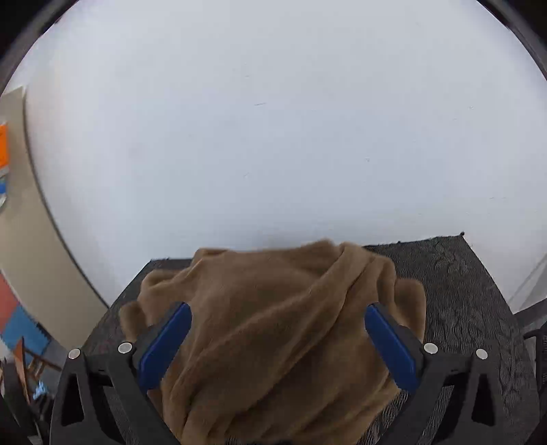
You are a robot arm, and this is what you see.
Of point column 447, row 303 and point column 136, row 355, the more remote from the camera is point column 447, row 303.
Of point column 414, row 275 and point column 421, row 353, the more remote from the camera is point column 414, row 275.
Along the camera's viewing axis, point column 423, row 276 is twelve inches out.
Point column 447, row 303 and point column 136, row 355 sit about fourteen inches from each other.
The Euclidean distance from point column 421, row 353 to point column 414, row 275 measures twelve inches.
